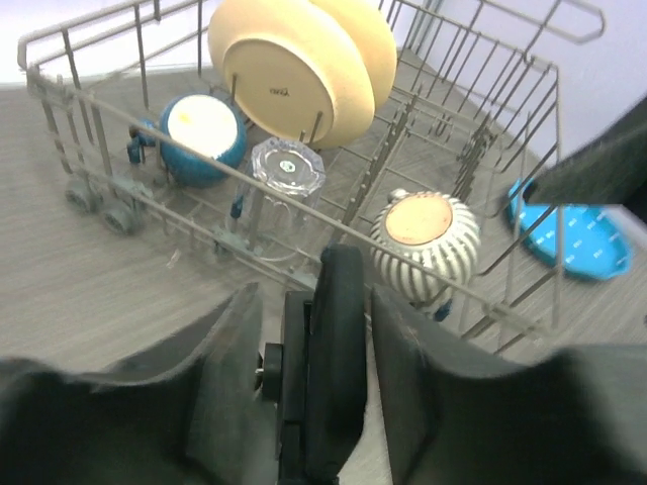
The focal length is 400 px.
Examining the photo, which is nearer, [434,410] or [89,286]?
[434,410]

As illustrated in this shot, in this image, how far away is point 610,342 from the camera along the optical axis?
491 mm

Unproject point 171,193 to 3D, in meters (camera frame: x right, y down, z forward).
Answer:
(-0.159, -0.053, 0.411)

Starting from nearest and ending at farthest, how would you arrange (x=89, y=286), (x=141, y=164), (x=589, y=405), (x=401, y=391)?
(x=589, y=405) < (x=401, y=391) < (x=89, y=286) < (x=141, y=164)

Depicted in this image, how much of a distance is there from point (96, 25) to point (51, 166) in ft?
0.791

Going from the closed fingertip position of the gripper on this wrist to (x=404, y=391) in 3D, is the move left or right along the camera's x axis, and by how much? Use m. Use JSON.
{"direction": "right", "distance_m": 0.025}

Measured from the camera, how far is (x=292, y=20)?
35.4cm

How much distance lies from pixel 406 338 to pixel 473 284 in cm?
42.2

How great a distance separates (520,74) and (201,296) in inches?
29.06

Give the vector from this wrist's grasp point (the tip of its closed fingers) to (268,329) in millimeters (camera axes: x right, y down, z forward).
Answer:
(-51, 64, 234)

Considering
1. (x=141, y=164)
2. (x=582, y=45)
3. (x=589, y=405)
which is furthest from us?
(x=582, y=45)

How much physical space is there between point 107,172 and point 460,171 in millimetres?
478

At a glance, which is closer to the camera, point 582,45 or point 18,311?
point 18,311

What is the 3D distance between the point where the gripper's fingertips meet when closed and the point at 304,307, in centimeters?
4.4

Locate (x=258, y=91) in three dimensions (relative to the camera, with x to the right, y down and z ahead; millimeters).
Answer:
(-73, -169, 436)

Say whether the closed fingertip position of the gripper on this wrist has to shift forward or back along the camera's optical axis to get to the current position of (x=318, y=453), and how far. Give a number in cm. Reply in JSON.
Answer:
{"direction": "back", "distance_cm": 1.9}

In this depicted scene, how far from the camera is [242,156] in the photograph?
38.6 cm

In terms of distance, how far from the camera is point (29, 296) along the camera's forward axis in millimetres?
343

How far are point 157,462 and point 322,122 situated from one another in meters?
0.401

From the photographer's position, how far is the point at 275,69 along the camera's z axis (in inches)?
15.62

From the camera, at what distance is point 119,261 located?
0.386m

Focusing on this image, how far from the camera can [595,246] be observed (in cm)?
59.2

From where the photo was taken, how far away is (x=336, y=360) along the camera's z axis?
0.124 metres

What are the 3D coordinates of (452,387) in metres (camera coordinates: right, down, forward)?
(0.022, 0.025, 0.068)

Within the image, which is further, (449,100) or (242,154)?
(449,100)

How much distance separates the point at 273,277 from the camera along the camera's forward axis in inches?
16.41

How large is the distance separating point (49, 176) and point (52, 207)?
1.84 inches
